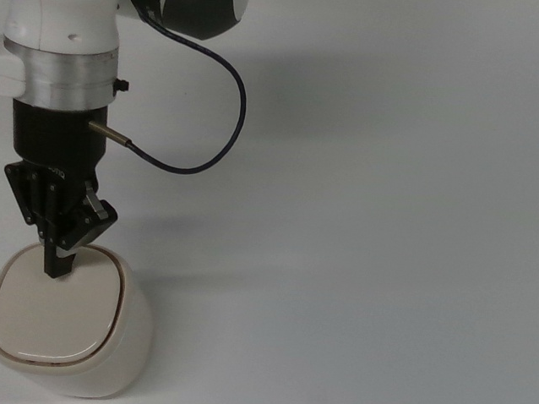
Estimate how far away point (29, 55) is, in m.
0.577
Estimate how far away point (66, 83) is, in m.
0.589
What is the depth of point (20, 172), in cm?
69.4
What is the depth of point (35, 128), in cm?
61.1
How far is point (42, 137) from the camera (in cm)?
61.4
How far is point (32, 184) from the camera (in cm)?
66.4
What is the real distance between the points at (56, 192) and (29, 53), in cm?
12.7
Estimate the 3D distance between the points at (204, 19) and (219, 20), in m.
0.017
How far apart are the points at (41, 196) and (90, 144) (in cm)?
7.8
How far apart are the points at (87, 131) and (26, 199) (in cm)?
11.7
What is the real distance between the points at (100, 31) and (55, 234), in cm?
19.7
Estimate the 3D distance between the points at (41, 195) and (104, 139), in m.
0.081
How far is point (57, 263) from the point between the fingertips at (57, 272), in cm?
2.0
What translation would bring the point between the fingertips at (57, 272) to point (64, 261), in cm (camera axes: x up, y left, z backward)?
1.1, -1.3, 1.7
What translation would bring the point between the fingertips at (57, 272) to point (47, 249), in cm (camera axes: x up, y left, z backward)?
2.3, 0.1, 2.1
